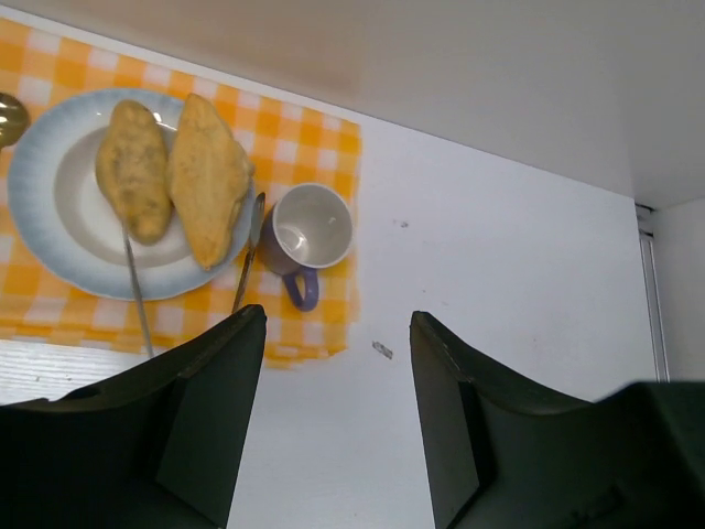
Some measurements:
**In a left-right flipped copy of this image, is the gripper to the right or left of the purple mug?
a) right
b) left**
b

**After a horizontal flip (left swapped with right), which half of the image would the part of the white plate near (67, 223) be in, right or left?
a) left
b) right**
b

